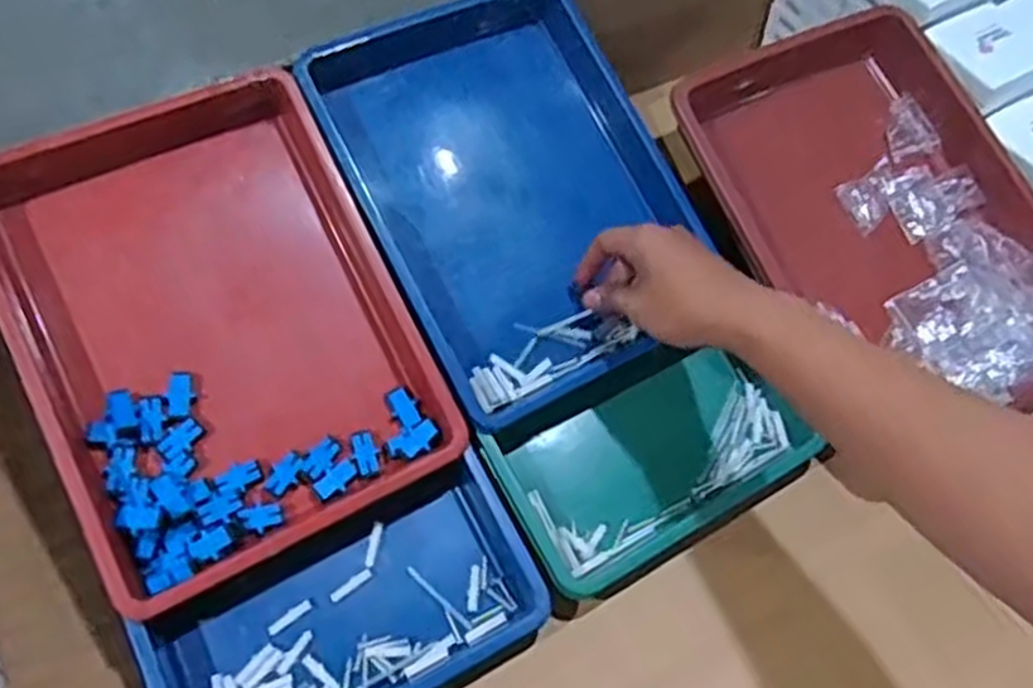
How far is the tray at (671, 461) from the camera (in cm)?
65.0
